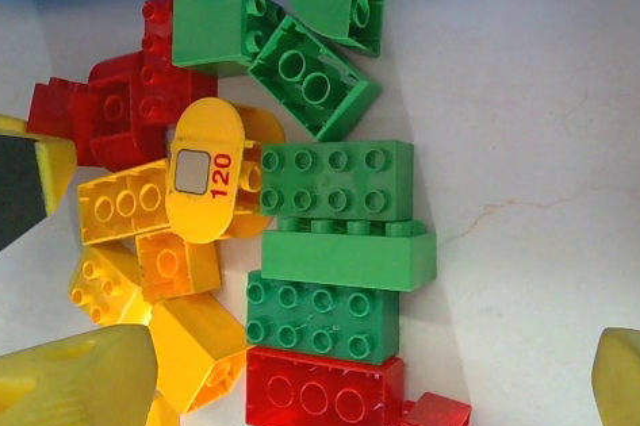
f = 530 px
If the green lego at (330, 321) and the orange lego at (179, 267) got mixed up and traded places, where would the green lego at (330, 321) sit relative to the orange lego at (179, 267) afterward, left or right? left
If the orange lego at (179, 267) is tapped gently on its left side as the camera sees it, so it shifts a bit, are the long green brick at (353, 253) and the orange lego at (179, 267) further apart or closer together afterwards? closer together
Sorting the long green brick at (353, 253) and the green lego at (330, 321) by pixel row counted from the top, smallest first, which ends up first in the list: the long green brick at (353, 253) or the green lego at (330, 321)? the long green brick
